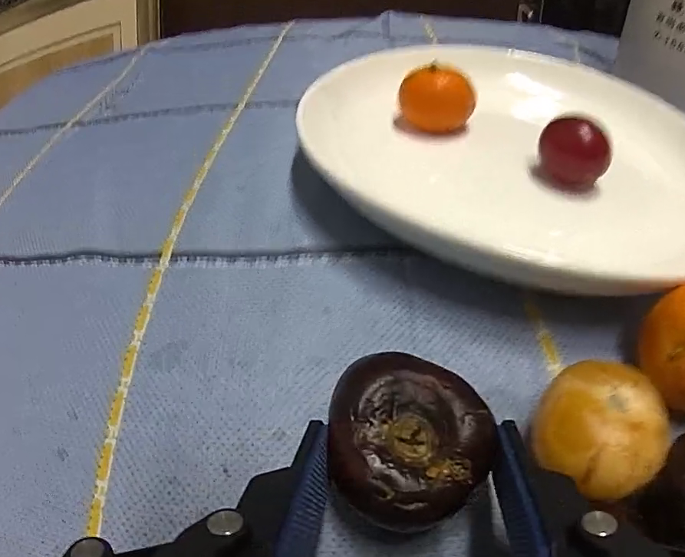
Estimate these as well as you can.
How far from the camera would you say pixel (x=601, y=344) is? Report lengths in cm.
Somewhere near 16.1 cm.
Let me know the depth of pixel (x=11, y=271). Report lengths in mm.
I'd say 208 mm.
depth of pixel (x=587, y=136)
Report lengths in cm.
It's 20.7 cm away.
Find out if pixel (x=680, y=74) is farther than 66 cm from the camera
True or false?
false
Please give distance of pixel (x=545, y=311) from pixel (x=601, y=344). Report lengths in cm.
About 2.6 cm, straight-line.
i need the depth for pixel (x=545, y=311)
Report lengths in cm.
Approximately 17.4 cm.
